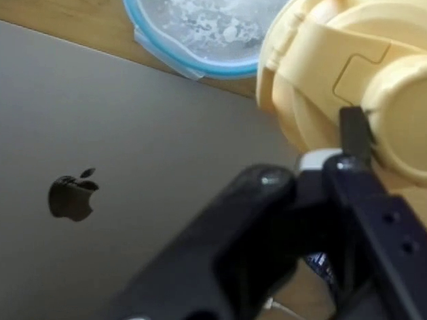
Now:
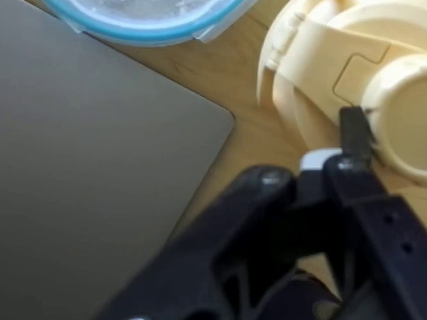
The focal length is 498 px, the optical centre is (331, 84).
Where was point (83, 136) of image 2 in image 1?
[198, 157]
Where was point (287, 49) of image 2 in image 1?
moved
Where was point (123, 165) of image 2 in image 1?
[231, 172]
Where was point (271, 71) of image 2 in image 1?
moved
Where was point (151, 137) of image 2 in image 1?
[248, 146]
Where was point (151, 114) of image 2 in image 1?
[244, 129]
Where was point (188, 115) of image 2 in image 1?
[271, 124]
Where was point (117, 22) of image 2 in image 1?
[226, 64]
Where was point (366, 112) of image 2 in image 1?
moved
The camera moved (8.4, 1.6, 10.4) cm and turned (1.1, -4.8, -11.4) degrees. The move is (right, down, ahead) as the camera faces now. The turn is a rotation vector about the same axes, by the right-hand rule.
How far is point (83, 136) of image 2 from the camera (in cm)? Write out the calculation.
In image 1: (198, 157)
Lens distortion: small
Without the rotation = (198, 157) rotated by (-1.1, 4.8, 11.4) degrees = (229, 142)
Disparity in x = 229 − 83 = 146 px
Pixels from centre = 229 − 331 = -102 px
Depth = (focal length × move right − pixels from centre × move ahead) / disparity = (498 × 8.4 − (-102) × 10.4) / 146 = (4183.2 − (-1060.8)) / 146 = 5244 / 146 = 35.9 cm
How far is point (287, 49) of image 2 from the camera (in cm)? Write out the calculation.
In image 1: it moved, so can't triangulate
Estimated depth ≈ 18.4 cm
